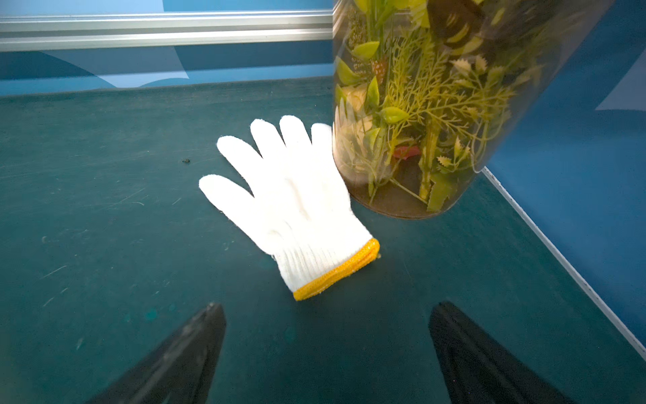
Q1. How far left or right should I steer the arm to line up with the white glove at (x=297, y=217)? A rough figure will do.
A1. It comes to 3 centimetres left.

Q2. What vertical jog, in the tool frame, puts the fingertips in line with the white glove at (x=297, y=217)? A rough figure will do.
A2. Go 2 centimetres down.

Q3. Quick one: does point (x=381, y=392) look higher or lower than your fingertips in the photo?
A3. In the photo, point (x=381, y=392) appears lower than the fingertips.

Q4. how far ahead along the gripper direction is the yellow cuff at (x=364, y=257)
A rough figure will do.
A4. The yellow cuff at (x=364, y=257): 8 centimetres.

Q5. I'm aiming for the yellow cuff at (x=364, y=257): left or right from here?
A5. Pretty sure it's right.

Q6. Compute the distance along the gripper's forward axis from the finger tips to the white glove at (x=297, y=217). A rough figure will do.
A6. About 12 centimetres along the axis.

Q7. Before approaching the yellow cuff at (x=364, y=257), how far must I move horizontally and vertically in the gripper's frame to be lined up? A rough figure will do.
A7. Shift 3 centimetres right and 3 centimetres down.

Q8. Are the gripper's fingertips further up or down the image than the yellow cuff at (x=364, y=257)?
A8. The gripper's fingertips are further down in the image.

